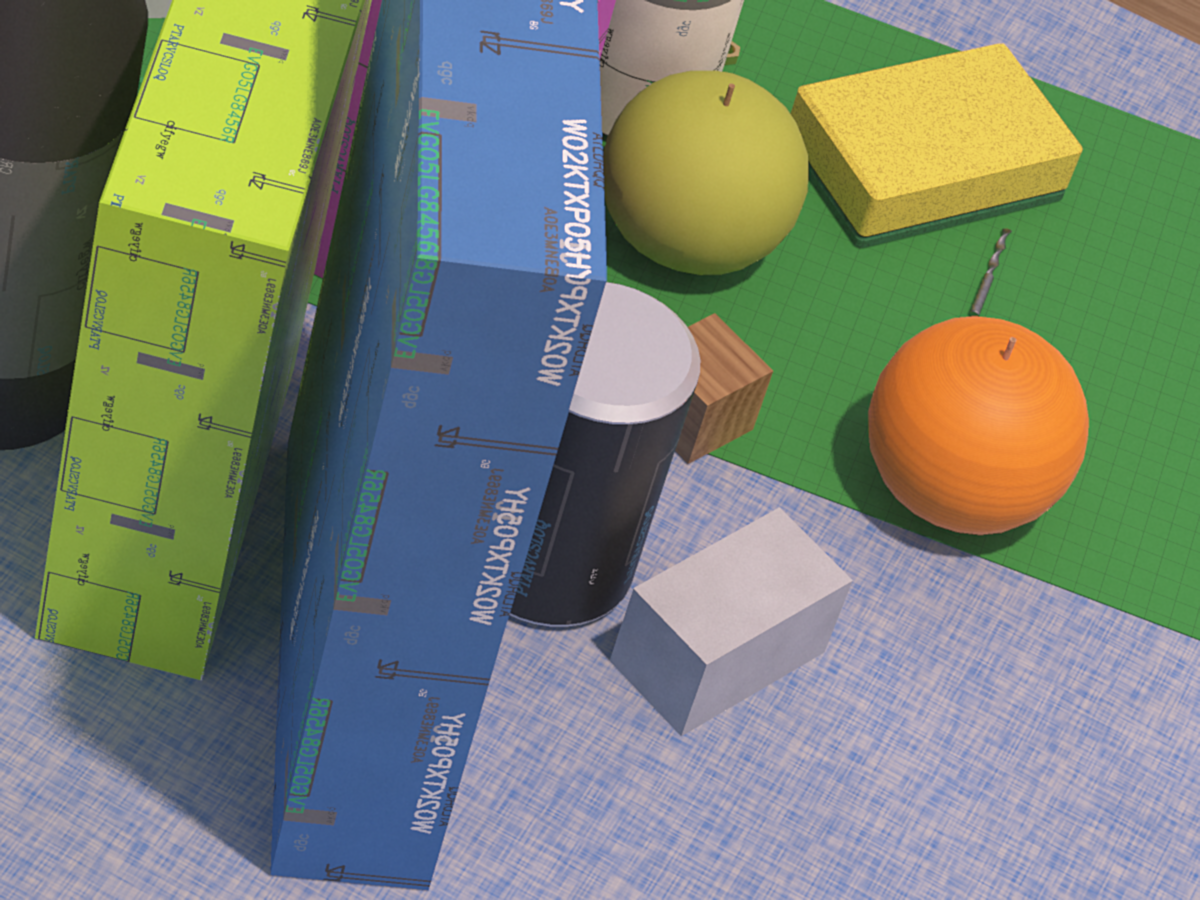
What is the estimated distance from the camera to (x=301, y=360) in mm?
1490

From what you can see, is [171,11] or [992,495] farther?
[992,495]

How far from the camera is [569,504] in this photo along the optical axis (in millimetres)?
1372

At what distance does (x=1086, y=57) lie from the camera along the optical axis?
169.8 centimetres

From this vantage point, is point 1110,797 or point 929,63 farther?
point 929,63

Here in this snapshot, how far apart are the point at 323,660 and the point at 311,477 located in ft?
0.396

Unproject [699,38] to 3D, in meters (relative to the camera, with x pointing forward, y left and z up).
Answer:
(1.557, -0.040, 0.164)

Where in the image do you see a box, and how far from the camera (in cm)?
(194, 321), 124.7 cm

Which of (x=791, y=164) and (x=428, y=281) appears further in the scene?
(x=791, y=164)

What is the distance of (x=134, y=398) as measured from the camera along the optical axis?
1278 mm

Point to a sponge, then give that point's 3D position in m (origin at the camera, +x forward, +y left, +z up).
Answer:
(933, 144), at (1.593, -0.136, 0.125)

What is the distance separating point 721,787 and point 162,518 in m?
0.228

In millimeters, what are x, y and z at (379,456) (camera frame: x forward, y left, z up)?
(1169, 66, -2)

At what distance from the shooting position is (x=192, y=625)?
1358 mm

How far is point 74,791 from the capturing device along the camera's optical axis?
133.9 cm

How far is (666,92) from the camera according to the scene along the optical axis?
1.524 m

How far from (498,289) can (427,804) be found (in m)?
0.250

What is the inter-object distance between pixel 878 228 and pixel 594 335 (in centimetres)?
25.7

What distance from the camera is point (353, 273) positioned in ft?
4.211
